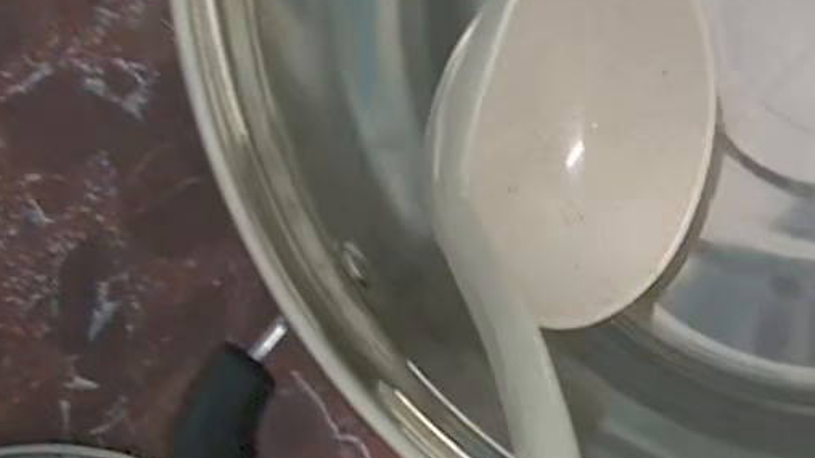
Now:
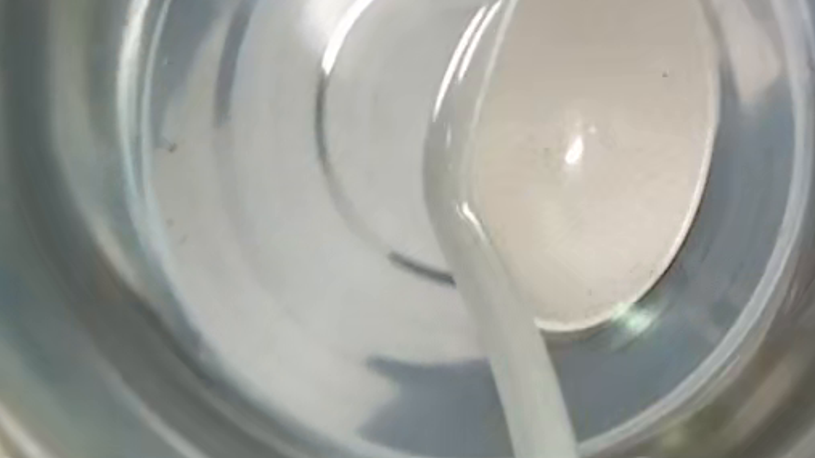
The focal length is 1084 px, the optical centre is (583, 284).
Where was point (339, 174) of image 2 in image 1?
[718, 70]
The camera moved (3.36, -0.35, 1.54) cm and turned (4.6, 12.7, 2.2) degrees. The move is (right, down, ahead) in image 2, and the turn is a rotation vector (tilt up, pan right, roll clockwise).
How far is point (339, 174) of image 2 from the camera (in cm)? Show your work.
Same point in image 1: (718, 70)
Lens distortion: small, but non-square pixels can throw off triangulation
Estimated depth ~ 28.9 cm
